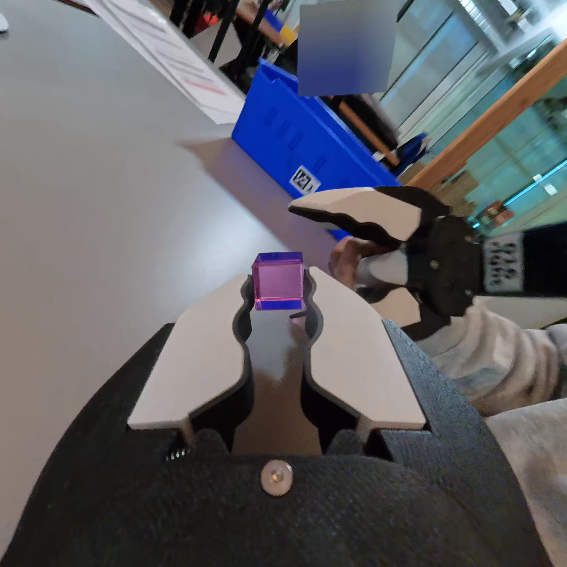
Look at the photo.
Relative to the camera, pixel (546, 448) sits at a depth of 8.9 inches.
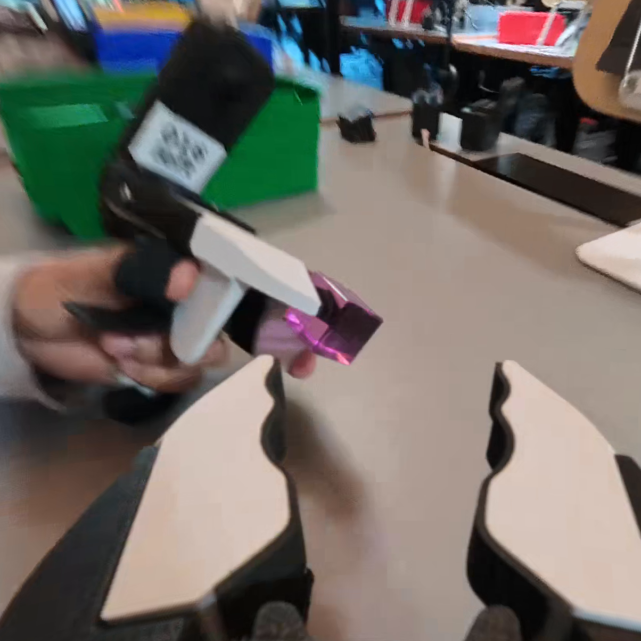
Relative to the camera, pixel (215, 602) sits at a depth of 2.4 inches.
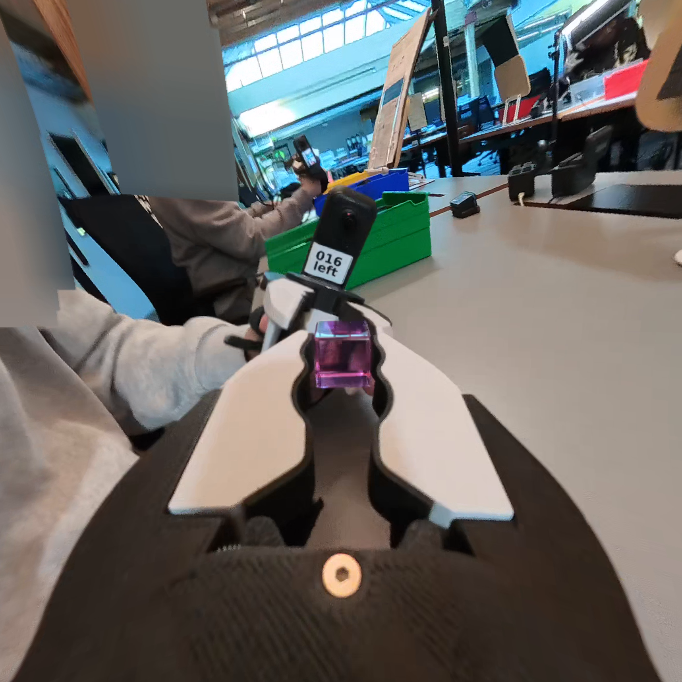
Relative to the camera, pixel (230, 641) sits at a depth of 1.6 inches.
